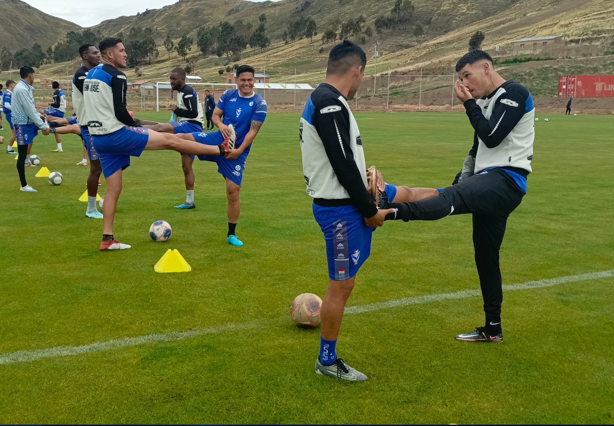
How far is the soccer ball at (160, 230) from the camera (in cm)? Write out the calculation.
Endpoints: (149, 230), (171, 230)
Physical size ≈ 32.1 cm
Apparent size = 171 - 149 = 22 px
Focal length ≈ 540 px
Depth = focal length × physical size / apparent size = 540 × 32.1 / 22 = 787.9 cm
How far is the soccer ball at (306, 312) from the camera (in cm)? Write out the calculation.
Endpoints: (306, 293), (306, 327)
Physical size ≈ 30.5 cm
Apparent size = 327 - 293 = 34 px
Depth = focal length × physical size / apparent size = 540 × 30.5 / 34 = 484.4 cm
